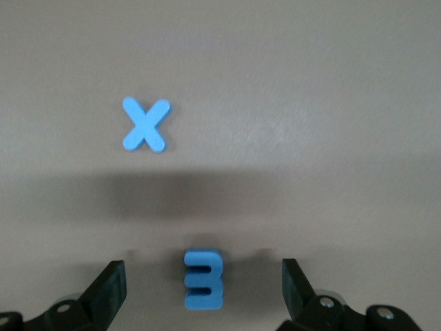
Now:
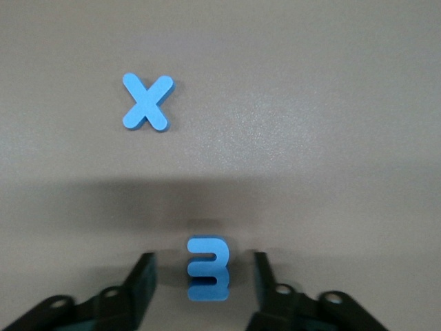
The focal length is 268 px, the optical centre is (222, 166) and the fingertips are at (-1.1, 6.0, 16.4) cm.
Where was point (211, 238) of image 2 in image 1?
[207, 251]
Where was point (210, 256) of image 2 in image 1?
[206, 268]
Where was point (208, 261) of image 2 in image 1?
[204, 272]
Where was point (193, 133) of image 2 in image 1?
[190, 153]
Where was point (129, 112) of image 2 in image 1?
[129, 134]
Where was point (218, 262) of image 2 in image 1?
[213, 274]
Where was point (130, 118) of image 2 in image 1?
[130, 140]
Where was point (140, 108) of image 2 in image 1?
[139, 131]
